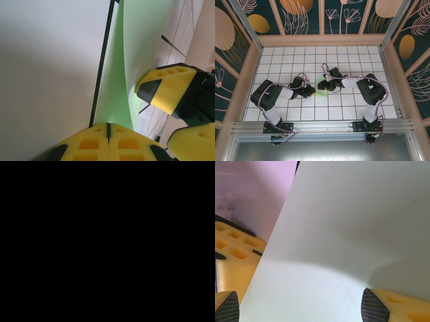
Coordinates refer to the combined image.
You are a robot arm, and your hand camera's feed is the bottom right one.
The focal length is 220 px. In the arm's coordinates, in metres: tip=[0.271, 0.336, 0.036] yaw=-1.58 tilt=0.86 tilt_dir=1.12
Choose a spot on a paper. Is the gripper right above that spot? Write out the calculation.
Paper: pixel (385, 196)
Spot straight below the gripper: (336, 283)
Offset right in the image ≈ 0.025 m
Offset up in the image ≈ 0.044 m
Image right, in the arm's axes = (cos(yaw), sin(yaw)) = (cos(-1.58), sin(-1.58)) = (-0.009, -1.000)
Image up, in the arm's axes = (-sin(yaw), cos(yaw)) = (1.000, -0.009)
Move = offset right * image right + offset up * image up = 0.025 * (-0.009, -1.000) + 0.044 * (1.000, -0.009) = (0.044, -0.025) m
New position = tip + move = (0.271, 0.336) + (0.044, -0.025) = (0.315, 0.311) m
Length of the move = sqrt(0.044^2 + (-0.025)^2) = 0.051 m
Lined up (within 0.02 m)? 0.051 >= 0.02, so no
